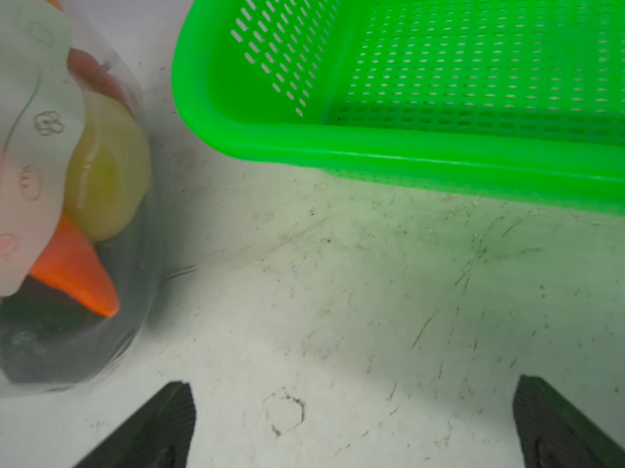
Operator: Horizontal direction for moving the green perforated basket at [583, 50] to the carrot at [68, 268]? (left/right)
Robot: left
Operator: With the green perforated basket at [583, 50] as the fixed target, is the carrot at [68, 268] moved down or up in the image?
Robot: up
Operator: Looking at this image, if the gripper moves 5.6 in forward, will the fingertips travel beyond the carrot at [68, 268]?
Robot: yes
